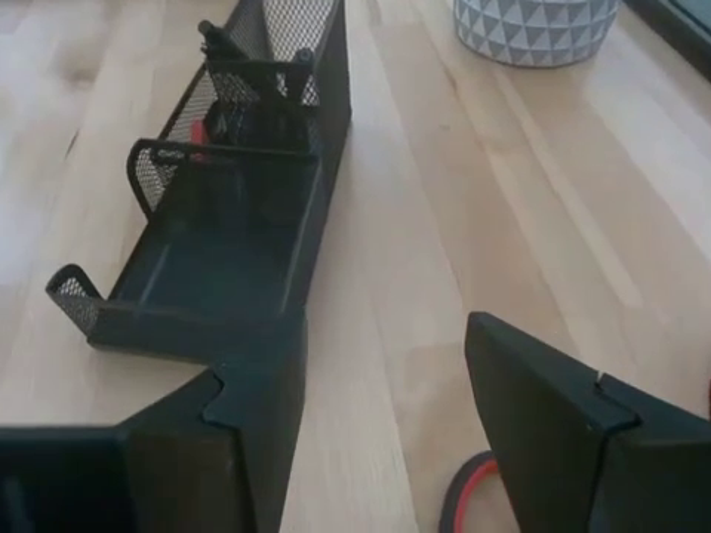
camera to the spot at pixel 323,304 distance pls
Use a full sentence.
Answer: The spot at pixel 323,304 lies at roughly 255 mm from the camera.
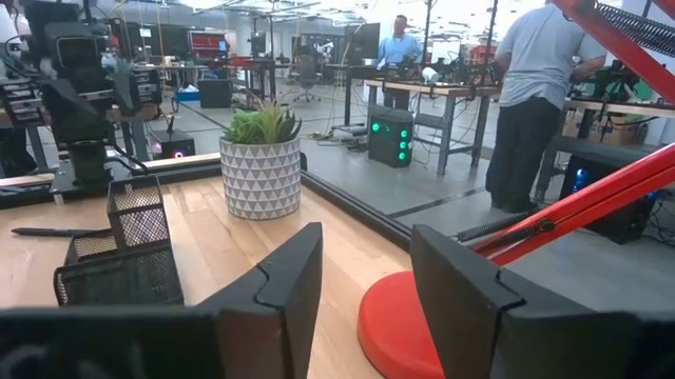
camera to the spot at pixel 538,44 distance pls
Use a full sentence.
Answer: The spot at pixel 538,44 lies at roughly 2008 mm from the camera.
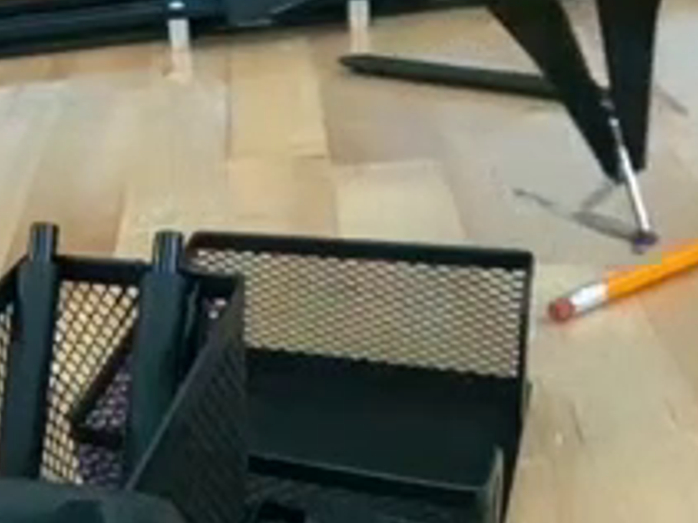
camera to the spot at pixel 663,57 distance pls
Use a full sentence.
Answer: The spot at pixel 663,57 lies at roughly 596 mm from the camera.
